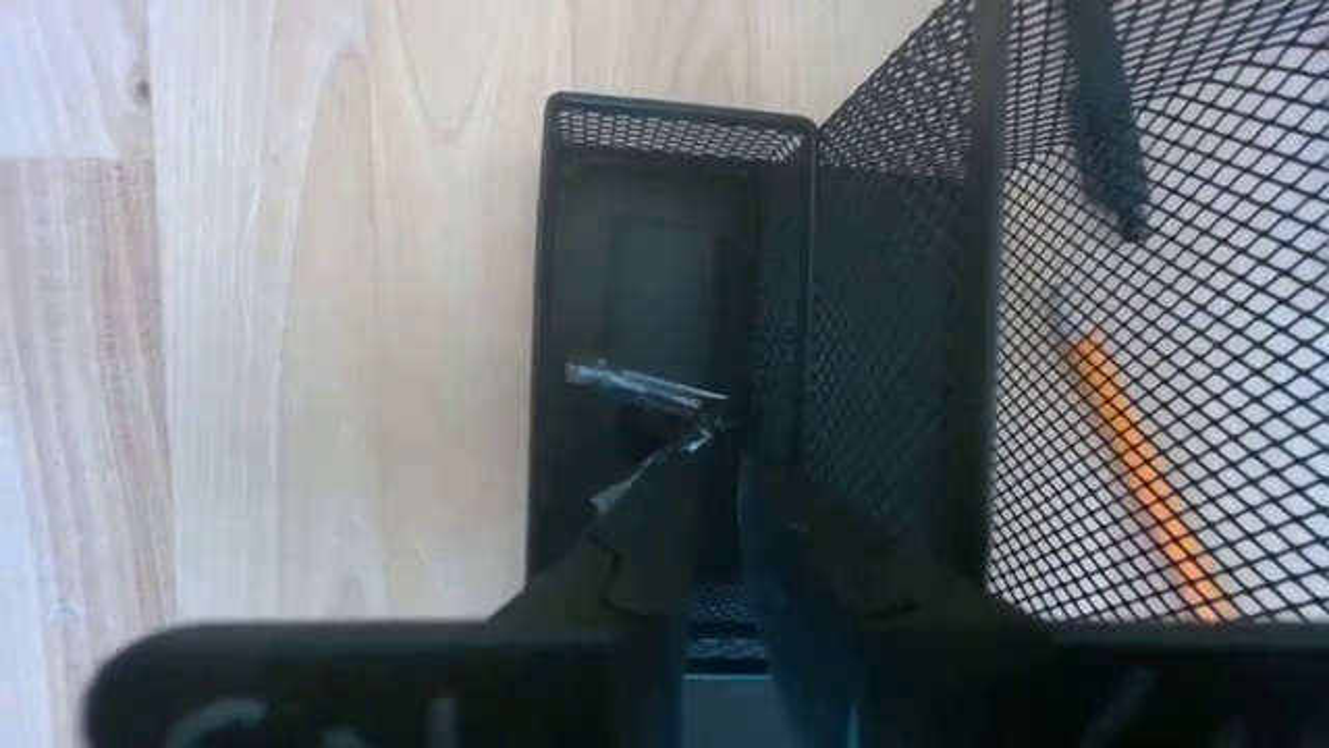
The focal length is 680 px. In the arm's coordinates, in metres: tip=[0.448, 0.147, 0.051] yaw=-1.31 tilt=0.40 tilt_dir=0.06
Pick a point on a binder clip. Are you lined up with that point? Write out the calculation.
Binder clip: pixel (648, 391)
Spot straight below the gripper: (683, 455)
Error right in the image ≈ -0.009 m
Error up in the image ≈ 0.015 m
Image right, in the arm's axes = (cos(yaw), sin(yaw)) = (cos(-1.31), sin(-1.31)) = (0.258, -0.966)
Image up, in the arm's axes = (-sin(yaw), cos(yaw)) = (0.966, 0.258)
Move = error right × image right + error up × image up = -0.009 × (0.258, -0.966) + 0.015 × (0.966, 0.258) = (0.012, 0.013) m
Target = tip + move = (0.448, 0.147) + (0.012, 0.013) = (0.460, 0.160) m
Length of the move = √(0.012² + 0.013²) = 0.018 m
Lined up (within 0.02 m)? 0.018 < 0.02, so yes
